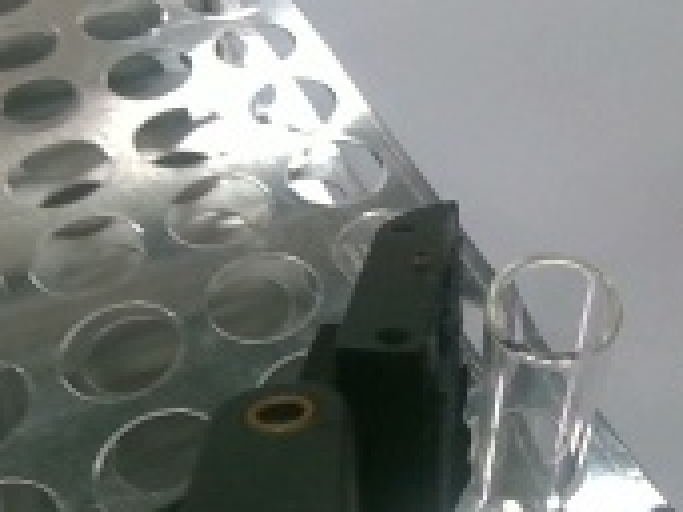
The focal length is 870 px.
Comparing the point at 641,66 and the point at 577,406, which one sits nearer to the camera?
the point at 577,406

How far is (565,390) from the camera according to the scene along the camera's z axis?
0.089 m

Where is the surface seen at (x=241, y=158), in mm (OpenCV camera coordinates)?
(-18, -19, 175)

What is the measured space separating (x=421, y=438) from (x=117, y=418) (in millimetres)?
71

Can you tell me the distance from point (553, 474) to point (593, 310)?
41mm

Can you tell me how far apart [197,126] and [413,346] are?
116 millimetres

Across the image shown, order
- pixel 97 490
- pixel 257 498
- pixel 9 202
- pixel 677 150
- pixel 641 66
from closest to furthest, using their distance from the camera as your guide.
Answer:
pixel 257 498 < pixel 97 490 < pixel 9 202 < pixel 677 150 < pixel 641 66

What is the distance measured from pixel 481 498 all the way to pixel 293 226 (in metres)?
0.062

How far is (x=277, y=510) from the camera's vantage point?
63mm

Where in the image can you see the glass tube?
(549,386)

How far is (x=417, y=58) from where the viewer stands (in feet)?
1.039

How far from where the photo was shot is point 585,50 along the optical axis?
31.4 cm

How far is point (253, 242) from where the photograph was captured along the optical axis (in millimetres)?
159

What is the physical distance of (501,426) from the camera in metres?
0.115

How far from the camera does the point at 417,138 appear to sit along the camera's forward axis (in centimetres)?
28.7

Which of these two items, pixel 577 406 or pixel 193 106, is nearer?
pixel 577 406

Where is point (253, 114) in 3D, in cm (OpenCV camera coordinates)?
(-1.7, -2.9, 18.4)

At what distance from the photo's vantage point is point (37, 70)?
7.89 inches
